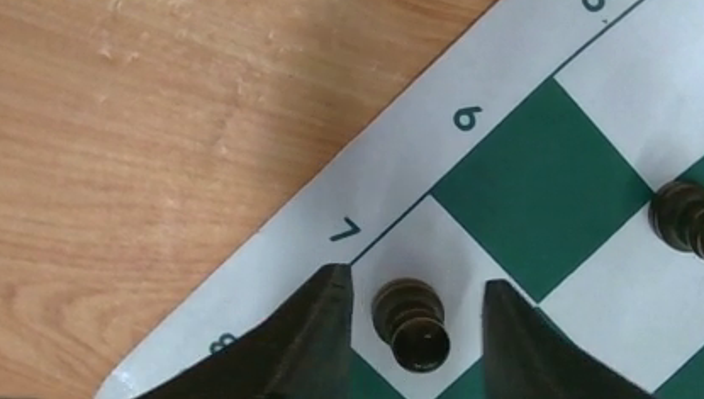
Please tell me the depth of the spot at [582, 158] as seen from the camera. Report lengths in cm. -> About 15.9 cm from the camera.
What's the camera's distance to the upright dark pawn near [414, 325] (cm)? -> Somewhere near 14.9 cm.
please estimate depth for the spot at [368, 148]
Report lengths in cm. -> Roughly 15.9 cm.
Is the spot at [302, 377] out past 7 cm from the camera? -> yes
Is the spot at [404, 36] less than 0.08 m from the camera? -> no
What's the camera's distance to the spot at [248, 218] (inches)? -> I'd estimate 6.4 in.
